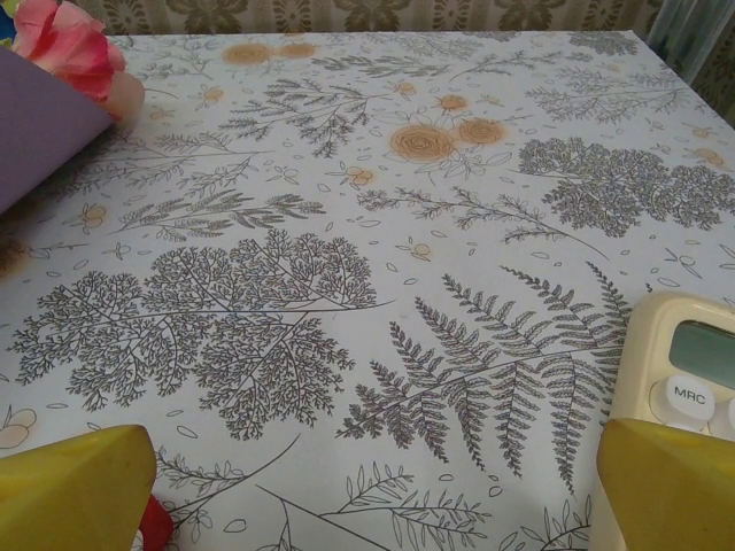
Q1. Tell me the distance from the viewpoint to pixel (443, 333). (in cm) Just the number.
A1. 19.3

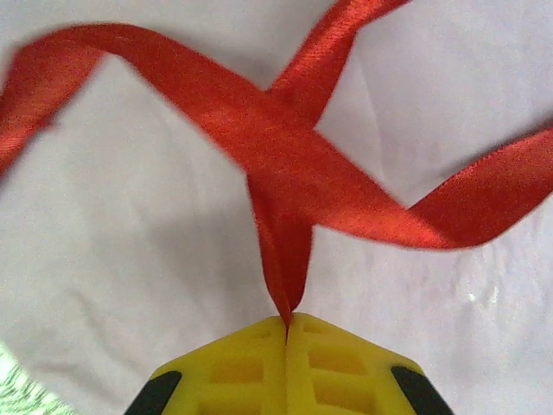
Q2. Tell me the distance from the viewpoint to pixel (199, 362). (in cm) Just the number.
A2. 6.7

